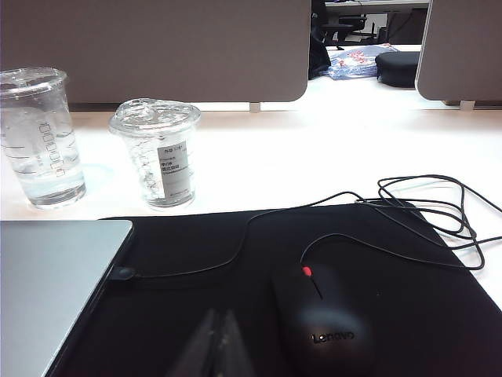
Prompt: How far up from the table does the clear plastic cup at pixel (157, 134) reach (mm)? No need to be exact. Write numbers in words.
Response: One hundred eleven millimetres.

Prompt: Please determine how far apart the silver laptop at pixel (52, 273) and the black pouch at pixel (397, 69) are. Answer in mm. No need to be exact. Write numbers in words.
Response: Seven hundred ninety-four millimetres.

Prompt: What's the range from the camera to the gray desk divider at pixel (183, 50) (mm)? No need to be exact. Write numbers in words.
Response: Six hundred fifty-six millimetres.

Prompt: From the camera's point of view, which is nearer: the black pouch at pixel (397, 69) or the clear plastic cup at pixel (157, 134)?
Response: The clear plastic cup.

